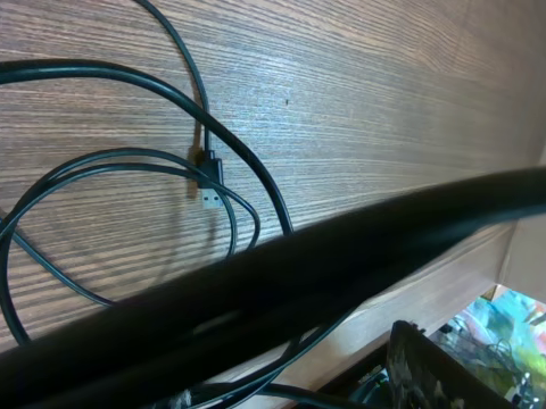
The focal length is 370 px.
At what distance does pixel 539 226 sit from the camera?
736 millimetres

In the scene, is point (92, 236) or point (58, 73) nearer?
point (58, 73)

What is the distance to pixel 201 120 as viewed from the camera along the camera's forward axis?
0.209m

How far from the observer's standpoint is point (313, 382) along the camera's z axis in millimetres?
394

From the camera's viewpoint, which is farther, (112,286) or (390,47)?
(390,47)

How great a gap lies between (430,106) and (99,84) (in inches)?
12.26

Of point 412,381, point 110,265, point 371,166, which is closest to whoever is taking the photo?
point 412,381

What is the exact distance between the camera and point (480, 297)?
780 millimetres

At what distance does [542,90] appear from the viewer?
585 mm

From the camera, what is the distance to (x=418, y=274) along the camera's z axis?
0.486m

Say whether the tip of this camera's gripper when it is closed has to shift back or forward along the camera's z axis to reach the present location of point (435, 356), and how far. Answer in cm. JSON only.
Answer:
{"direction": "back", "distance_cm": 2.5}

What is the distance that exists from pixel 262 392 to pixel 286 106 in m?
0.245

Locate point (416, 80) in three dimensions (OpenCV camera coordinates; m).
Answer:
(0.134, -0.116, 0.336)

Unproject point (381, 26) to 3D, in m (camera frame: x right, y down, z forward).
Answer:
(0.084, -0.138, 0.281)

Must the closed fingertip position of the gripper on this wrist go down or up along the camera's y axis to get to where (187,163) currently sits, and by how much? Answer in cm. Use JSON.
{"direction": "up", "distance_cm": 5.7}

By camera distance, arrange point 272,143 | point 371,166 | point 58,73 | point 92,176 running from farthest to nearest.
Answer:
point 371,166 > point 272,143 > point 92,176 > point 58,73

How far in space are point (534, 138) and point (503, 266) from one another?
30.7 cm

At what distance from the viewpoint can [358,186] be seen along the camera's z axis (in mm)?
329

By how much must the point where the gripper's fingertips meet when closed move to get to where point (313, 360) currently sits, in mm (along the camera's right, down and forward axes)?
(37, 128, 284)

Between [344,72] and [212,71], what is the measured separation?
4.37 inches

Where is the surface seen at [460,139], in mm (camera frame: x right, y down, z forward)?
(229, -80, 437)

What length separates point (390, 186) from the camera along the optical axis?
0.367 metres

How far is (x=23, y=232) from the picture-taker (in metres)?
0.172

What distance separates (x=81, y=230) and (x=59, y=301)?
1.55 inches

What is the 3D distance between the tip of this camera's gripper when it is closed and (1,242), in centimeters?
14.2

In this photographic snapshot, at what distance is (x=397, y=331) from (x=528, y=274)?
86.4 cm
